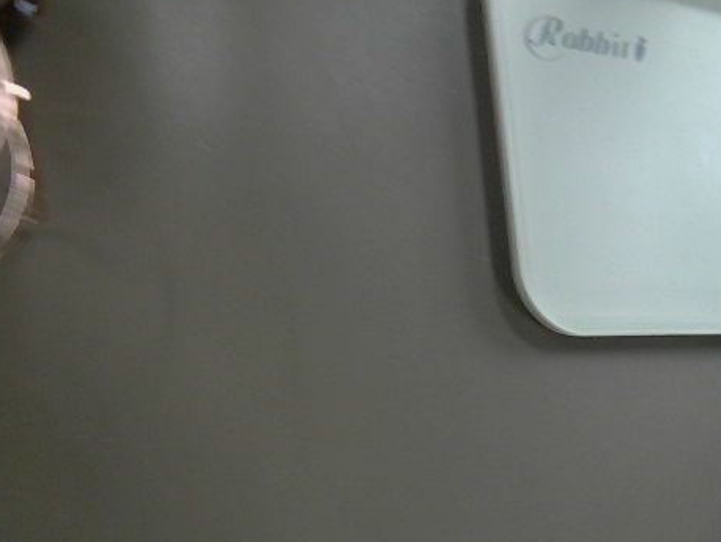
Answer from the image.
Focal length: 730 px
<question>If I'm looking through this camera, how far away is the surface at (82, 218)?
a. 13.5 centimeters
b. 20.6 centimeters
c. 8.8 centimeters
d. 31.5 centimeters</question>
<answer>d. 31.5 centimeters</answer>
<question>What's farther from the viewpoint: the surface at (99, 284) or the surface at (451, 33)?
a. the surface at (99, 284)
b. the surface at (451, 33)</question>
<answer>b. the surface at (451, 33)</answer>
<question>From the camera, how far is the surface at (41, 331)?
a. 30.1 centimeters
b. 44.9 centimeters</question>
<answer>a. 30.1 centimeters</answer>
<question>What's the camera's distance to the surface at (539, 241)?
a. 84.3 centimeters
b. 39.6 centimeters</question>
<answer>b. 39.6 centimeters</answer>
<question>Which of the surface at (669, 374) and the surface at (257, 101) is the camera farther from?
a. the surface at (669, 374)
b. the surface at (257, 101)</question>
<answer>a. the surface at (669, 374)</answer>
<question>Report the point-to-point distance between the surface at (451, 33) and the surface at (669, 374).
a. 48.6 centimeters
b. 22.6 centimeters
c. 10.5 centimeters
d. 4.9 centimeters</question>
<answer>b. 22.6 centimeters</answer>
